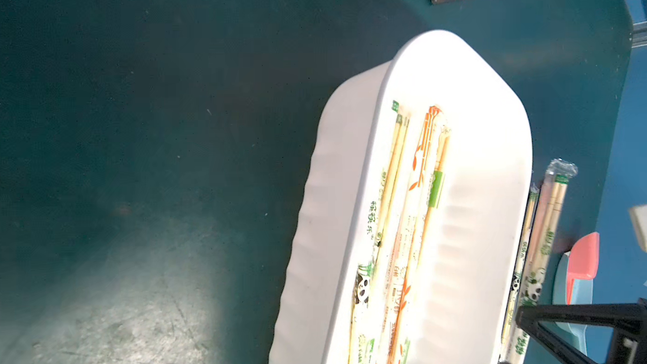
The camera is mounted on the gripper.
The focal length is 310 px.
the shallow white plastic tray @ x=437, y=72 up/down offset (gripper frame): 6.0 cm up
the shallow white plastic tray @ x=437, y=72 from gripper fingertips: 14.5 cm
